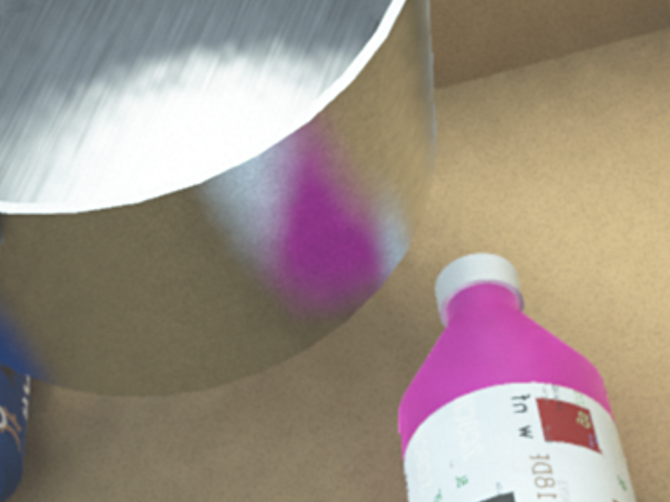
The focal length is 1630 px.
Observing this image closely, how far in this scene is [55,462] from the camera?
62.8cm

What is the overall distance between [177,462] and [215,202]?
18.9 cm

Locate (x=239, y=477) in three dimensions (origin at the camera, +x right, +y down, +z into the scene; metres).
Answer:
(-0.035, 0.084, 0.598)

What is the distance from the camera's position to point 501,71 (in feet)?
2.39

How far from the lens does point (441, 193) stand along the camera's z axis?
681 mm

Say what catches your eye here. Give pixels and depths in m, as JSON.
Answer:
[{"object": "pot", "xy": [70, 68], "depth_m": 0.611}]

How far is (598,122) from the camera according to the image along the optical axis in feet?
2.25

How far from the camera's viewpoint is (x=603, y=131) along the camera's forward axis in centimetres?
68.2

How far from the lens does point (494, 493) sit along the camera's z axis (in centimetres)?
47.5

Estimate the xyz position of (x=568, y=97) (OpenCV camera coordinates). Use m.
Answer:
(0.100, -0.066, 0.704)

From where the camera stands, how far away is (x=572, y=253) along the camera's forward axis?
0.64 meters

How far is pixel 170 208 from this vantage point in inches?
17.48
